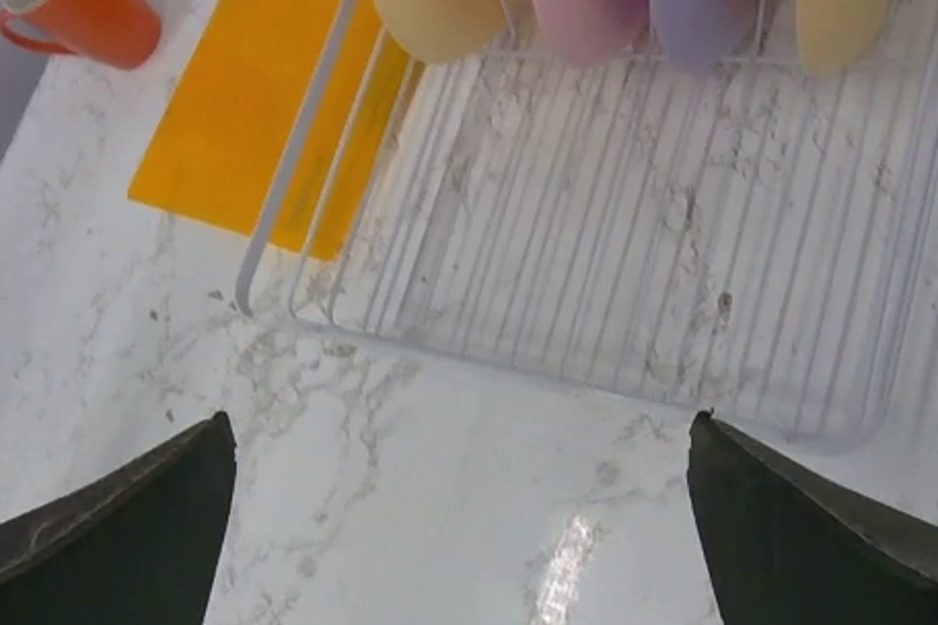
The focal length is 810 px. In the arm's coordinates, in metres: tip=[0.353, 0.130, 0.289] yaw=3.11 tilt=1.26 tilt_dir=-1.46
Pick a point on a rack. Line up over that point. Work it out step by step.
Rack: pixel (630, 227)
Where the gripper would land: (714, 555)
Gap right in the image ≈ -0.025 m
Gap up in the image ≈ 0.180 m
Image right, in the arm's axes = (cos(yaw), sin(yaw)) = (cos(3.11), sin(3.11)) = (-1.000, 0.032)
Image up, in the arm's axes = (-sin(yaw), cos(yaw)) = (-0.032, -1.000)
Move = gap right · image right + gap up · image up = -0.025 · (-1.000, 0.032) + 0.180 · (-0.032, -1.000) = (0.019, -0.181) m
Target = tip + move = (0.353, 0.130) + (0.019, -0.181) = (0.372, -0.051) m
Distance to move = √(0.019² + (-0.181)²) = 0.182 m
Lined up before moving (within 0.02 m)? 0.182 ≥ 0.02, so no
